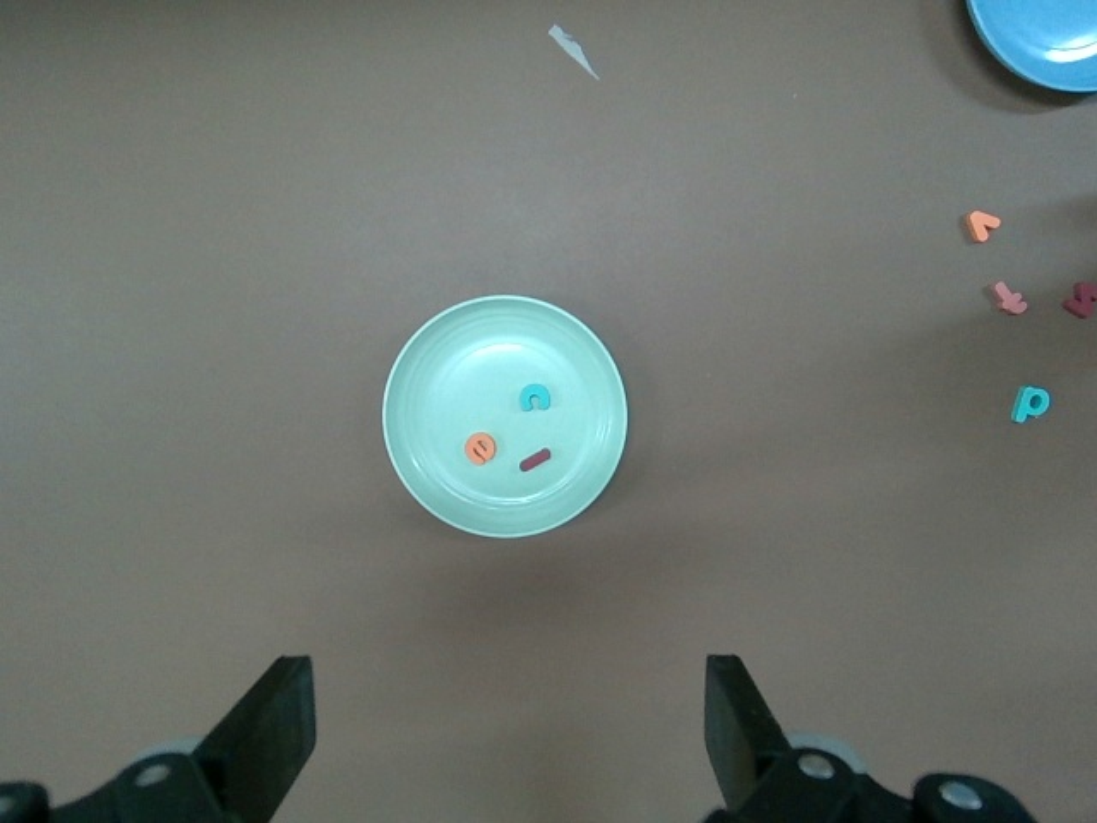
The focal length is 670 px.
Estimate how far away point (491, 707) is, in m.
0.592
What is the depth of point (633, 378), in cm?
55.8
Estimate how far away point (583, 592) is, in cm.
58.0
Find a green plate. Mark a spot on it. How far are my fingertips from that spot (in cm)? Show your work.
Where the fingertips would meet: at (512, 670), depth ~ 16.4 cm
Green plate: at (463, 372), depth ~ 54.8 cm
Ahead = object depth - fingertip depth = 54.8 - 16.4 = 38.4 cm
Right of the fingertips ~ -6.4 cm
Down from the fingertips ~ -10.0 cm
Total distance = sqrt(ahead**2 + right**2 + down**2) = sqrt(38.4**2 + (-6.4)**2 + (-10.0)**2) = 40.2 cm
